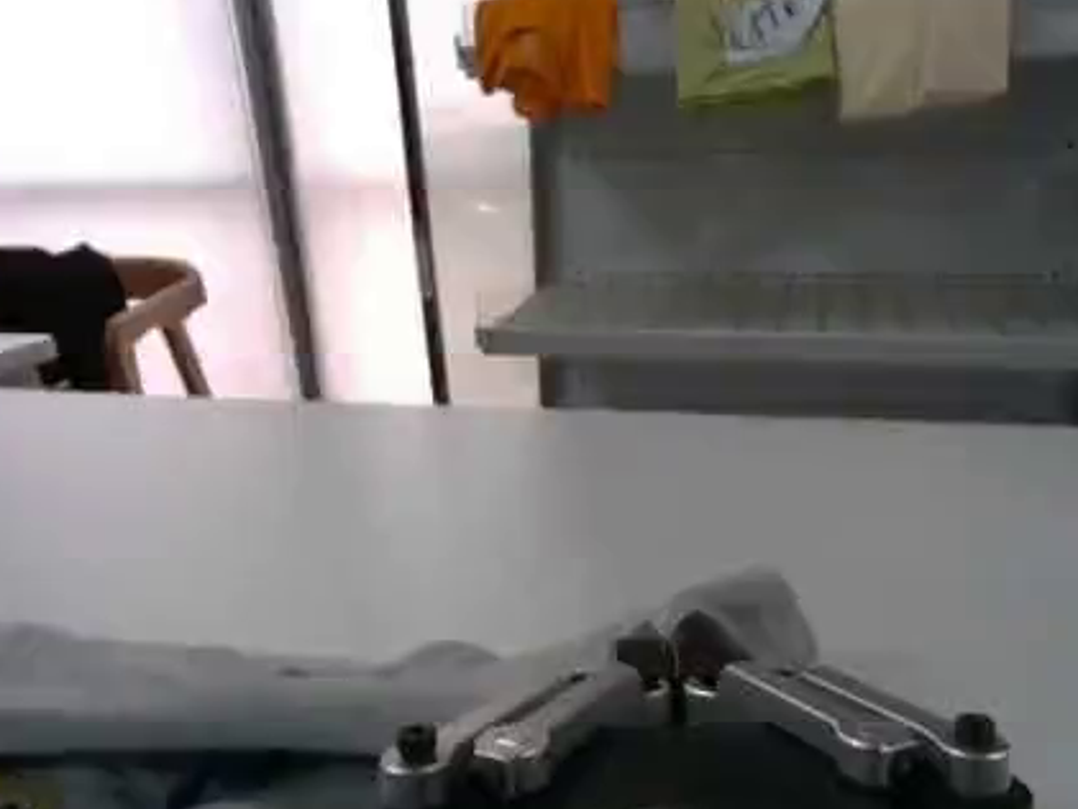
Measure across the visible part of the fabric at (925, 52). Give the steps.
Actual size ≈ 19.2 cm
Opposite edges: (838, 52), (1010, 52)
Size in the image = 1010 - 838 = 172 px
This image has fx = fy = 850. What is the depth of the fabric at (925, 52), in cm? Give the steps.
Depth = focal length · actual size / size in the image = 850 · 19.2 / 172 = 94.9 cm
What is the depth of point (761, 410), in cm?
152.1
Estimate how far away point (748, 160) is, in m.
1.404
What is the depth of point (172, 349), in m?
1.642
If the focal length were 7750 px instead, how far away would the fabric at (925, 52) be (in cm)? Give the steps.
Depth = focal length · actual size / size in the image = 7750 · 19.2 / 172 = 865.1 cm
